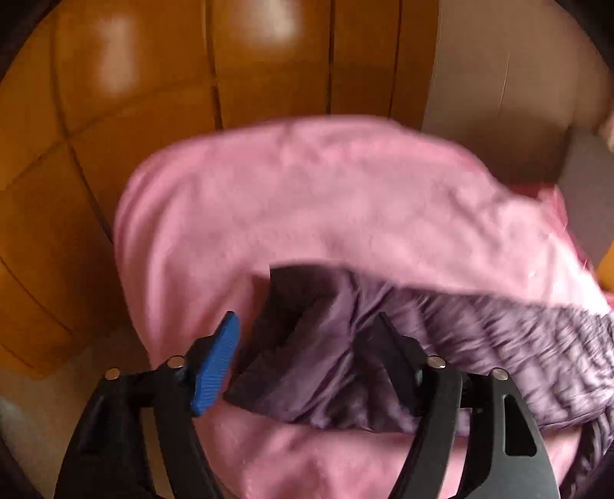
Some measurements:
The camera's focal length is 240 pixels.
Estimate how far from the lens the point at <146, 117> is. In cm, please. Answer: 41.5 centimeters
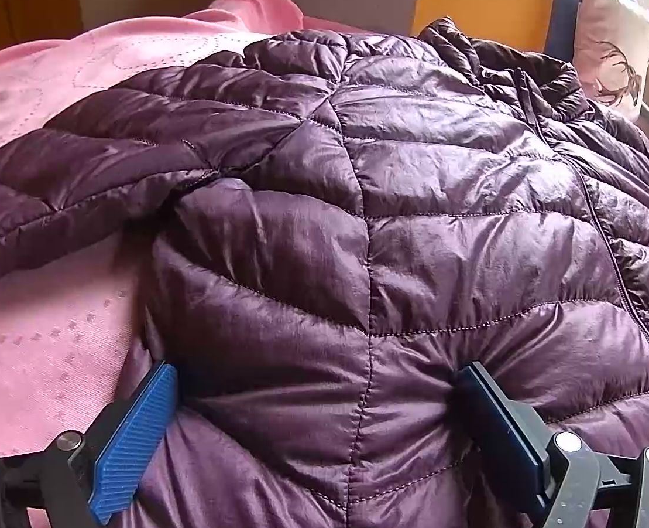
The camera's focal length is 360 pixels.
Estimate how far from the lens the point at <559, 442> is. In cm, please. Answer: 6.6 centimeters
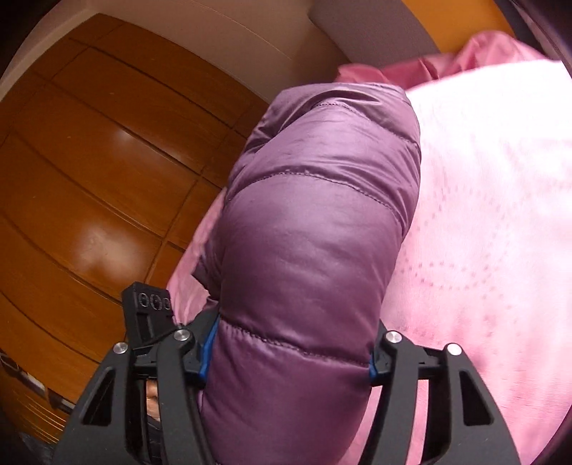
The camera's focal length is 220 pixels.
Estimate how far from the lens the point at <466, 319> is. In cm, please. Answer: 10.6 centimeters
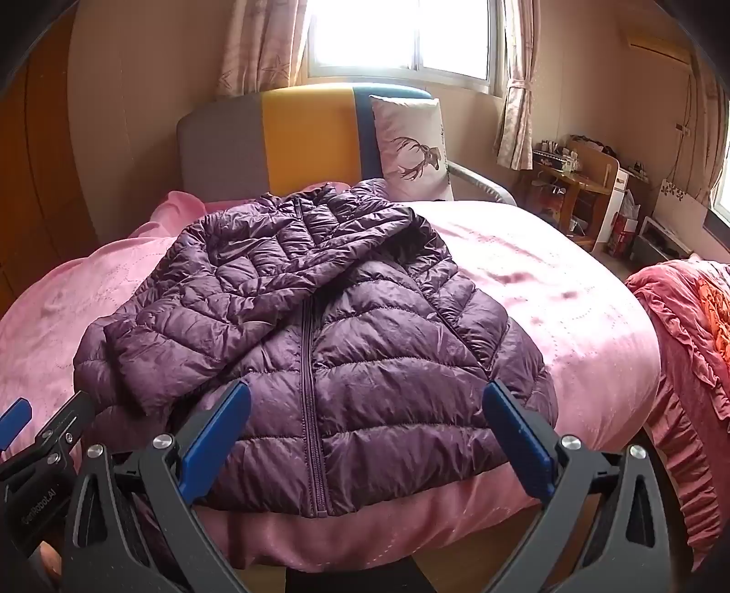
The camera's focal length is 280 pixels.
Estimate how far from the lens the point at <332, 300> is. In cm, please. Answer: 31.7 centimeters
